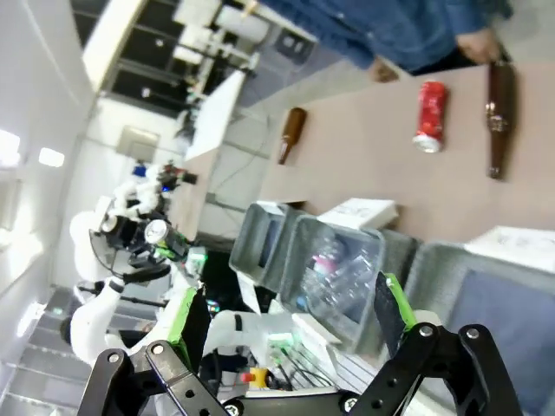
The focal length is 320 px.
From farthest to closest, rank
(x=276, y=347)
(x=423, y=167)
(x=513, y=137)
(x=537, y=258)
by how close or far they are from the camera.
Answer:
(x=276, y=347) → (x=423, y=167) → (x=513, y=137) → (x=537, y=258)

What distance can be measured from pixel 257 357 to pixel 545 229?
1.00 m

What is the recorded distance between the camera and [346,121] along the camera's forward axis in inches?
31.43

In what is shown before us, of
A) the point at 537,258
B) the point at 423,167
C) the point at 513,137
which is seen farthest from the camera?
the point at 423,167

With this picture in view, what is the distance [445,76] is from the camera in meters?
0.50

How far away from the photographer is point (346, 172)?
756 millimetres

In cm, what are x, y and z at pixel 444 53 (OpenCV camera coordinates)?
(37.7, -35.6, 55.1)

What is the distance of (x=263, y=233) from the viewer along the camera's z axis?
104.1cm

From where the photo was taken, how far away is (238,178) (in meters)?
2.80

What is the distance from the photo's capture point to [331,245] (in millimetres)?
700

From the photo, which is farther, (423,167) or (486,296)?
(423,167)

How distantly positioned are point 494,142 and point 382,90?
0.36m

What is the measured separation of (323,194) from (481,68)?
20.07 inches

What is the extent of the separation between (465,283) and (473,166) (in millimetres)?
183

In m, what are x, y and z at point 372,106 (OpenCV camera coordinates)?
(0.244, -0.267, 0.704)

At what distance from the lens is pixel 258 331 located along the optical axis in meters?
1.03

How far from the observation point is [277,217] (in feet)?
3.26

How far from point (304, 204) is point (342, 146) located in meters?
0.20

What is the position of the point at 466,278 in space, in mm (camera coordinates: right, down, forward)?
(291, 91, 402)

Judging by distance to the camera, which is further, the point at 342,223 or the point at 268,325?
the point at 268,325

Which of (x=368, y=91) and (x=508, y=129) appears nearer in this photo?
(x=508, y=129)

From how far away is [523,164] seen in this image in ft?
1.10

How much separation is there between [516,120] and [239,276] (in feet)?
2.66
